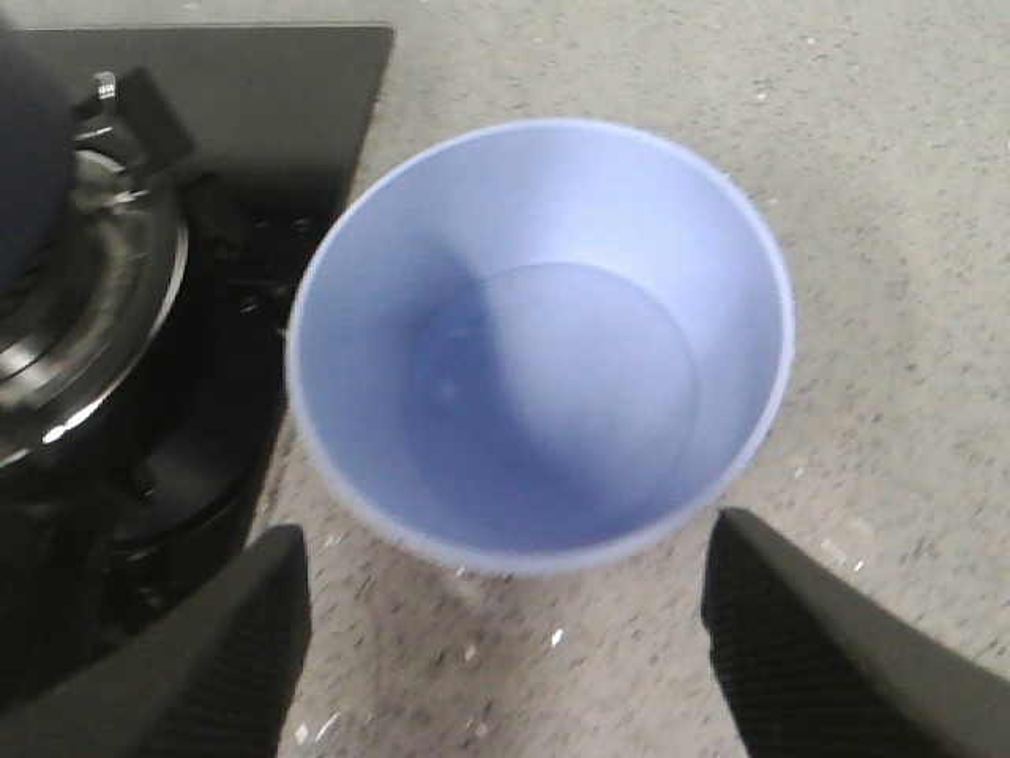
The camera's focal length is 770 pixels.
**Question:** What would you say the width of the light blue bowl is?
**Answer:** ~14.3 cm

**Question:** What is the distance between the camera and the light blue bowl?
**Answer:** ~29.0 cm

